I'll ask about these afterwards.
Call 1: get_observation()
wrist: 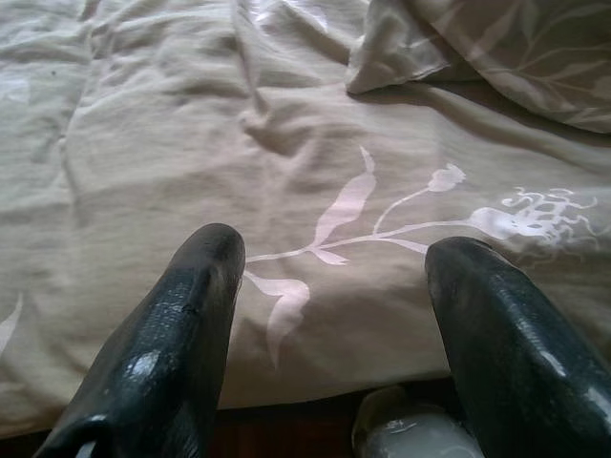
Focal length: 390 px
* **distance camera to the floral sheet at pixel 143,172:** 26.7 centimetres
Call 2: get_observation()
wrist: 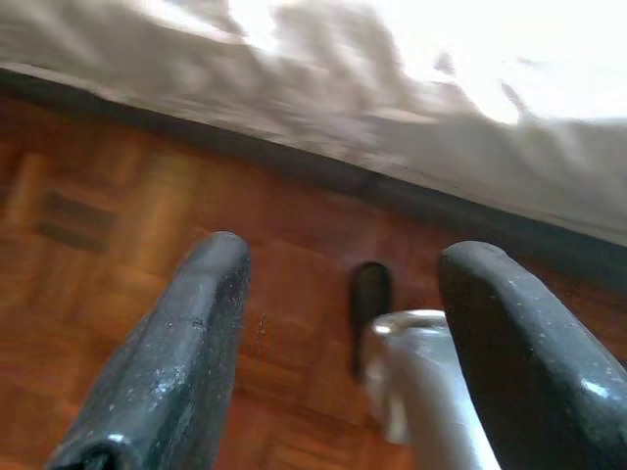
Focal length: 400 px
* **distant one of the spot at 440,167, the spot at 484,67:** The spot at 440,167
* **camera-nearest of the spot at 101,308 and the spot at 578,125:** The spot at 578,125
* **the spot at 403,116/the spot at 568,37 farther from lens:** The spot at 403,116
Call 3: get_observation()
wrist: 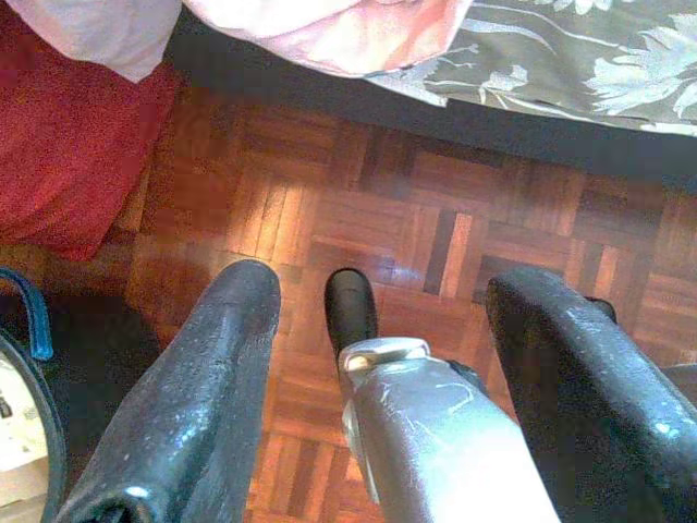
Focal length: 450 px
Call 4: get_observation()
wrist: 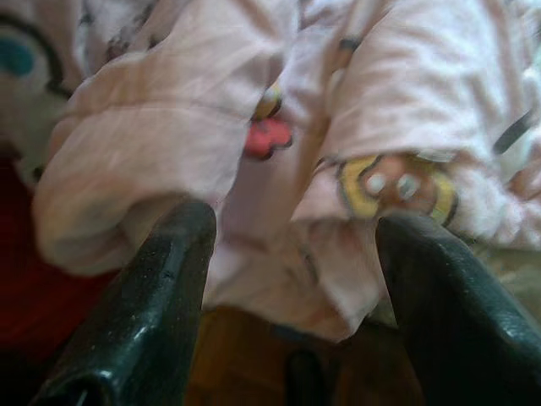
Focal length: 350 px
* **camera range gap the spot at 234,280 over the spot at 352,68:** 6.4 centimetres
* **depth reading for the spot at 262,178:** 26.8 centimetres
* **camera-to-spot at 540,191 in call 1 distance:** 22.9 centimetres
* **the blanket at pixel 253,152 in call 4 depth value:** 26.8 centimetres
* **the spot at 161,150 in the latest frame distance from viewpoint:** 16.7 centimetres
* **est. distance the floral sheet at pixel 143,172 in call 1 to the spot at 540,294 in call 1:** 25.7 centimetres
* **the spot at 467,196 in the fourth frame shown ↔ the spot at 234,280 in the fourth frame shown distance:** 19.4 centimetres
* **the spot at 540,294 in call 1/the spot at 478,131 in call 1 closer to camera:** The spot at 540,294 in call 1
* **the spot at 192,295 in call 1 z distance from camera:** 6.4 centimetres
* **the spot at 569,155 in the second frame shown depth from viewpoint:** 28.9 centimetres
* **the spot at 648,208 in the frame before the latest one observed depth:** 64.5 centimetres
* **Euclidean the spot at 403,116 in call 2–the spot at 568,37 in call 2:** 11.2 centimetres
